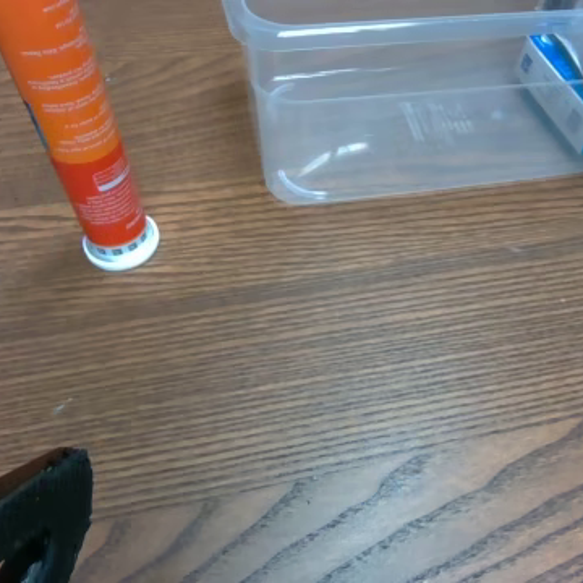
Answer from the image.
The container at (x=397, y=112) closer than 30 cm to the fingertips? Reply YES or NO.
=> YES.
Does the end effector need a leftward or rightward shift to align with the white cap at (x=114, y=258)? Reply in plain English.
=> Horizontally, the white cap at (x=114, y=258) is offset from the gripper to the left.
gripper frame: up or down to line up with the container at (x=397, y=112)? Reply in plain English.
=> In the end effector's frame, pointing straight at the container at (x=397, y=112) requires the gripper to move up.
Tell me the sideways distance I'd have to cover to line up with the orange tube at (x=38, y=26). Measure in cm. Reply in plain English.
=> The lateral move that lines the hand up with the orange tube at (x=38, y=26) is 8.9 cm to the left.
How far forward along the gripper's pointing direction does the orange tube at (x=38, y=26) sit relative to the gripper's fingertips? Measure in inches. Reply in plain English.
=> The fingertips would come level with the orange tube at (x=38, y=26) after a forward move of 4.1 in.
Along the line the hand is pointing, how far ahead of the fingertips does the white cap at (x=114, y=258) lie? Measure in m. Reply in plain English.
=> Along the gripper's pointing direction, the white cap at (x=114, y=258) lies ahead of the fingertips by 0.149 m.
